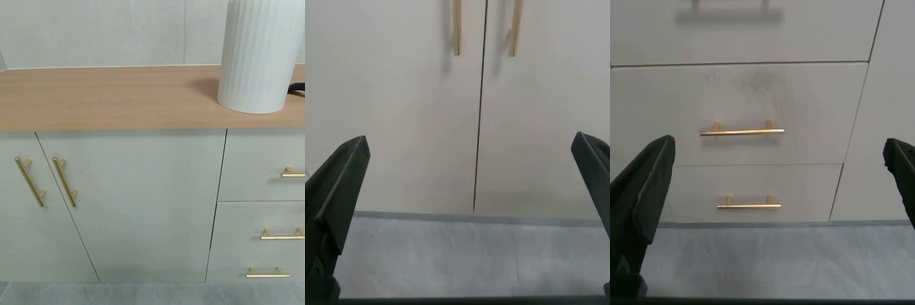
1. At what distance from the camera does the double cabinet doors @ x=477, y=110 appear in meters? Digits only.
0.465
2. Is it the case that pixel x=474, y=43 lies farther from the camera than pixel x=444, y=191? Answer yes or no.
no
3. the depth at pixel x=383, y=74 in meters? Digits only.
0.428
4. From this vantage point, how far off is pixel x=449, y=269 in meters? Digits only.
0.688
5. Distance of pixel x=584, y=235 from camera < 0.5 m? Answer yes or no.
no
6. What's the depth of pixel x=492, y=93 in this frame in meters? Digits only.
0.441
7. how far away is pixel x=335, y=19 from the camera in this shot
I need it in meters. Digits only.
0.374
